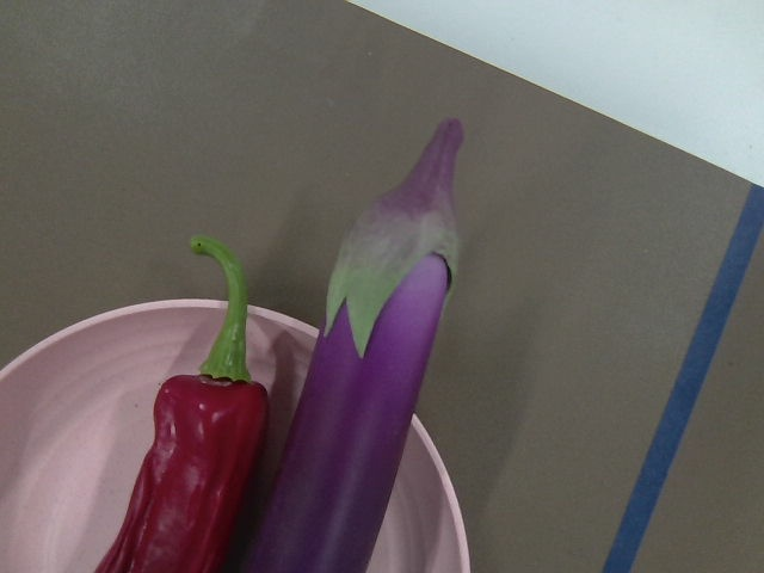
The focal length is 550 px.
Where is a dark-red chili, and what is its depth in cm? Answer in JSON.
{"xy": [191, 478], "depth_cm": 17.8}
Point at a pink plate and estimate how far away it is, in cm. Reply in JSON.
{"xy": [72, 394], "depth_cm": 21.5}
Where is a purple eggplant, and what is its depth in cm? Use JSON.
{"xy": [358, 442], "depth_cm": 16.6}
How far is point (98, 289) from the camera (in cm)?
23.1
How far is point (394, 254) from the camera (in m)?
0.16
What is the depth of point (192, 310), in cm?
20.2
